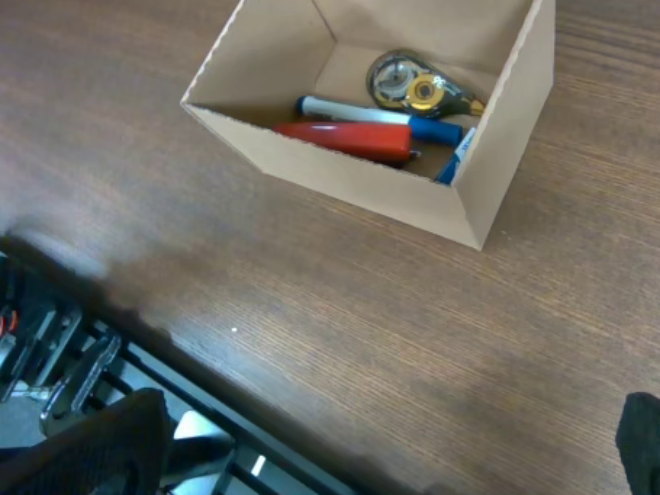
1. Distance between end-effector fingertips and the box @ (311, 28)? Reply in plain English.
approx 34.5 centimeters
2. How far do I need to slide sideways to line up with the red marker? Reply in plain English.
1.5 centimeters left, more or less.
